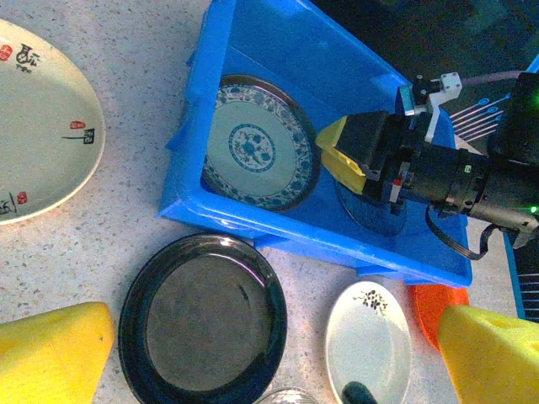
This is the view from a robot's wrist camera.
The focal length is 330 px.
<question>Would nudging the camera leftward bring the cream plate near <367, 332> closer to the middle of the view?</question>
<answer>no</answer>
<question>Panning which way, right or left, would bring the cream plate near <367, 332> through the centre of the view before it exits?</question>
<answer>right</answer>
